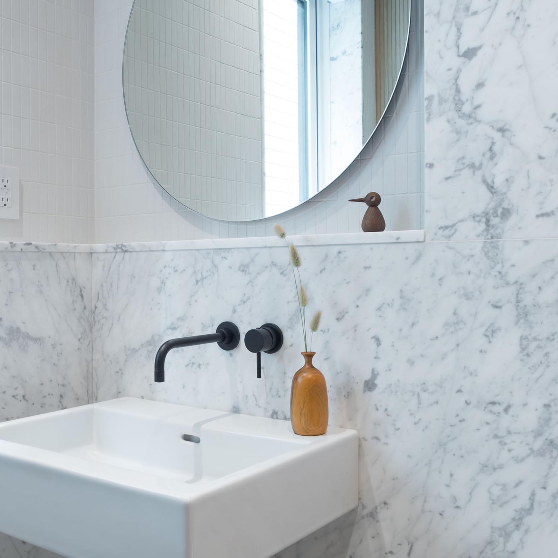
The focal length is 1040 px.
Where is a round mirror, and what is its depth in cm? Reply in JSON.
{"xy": [266, 39], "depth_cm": 216.4}
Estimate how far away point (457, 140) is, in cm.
181.6
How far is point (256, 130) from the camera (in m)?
2.175
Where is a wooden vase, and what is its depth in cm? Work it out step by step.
Location: (309, 400)
Opposite edges: (307, 352), (309, 436)
Size in pixels = sqrt((309 - 307)^2 + (436 - 352)^2) = 84 px
Real size: about 15.3 cm
Depth = focal length * real size / size in pixels = 1040 * 15.3 / 84 = 189.4 cm
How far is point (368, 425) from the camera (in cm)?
191.3
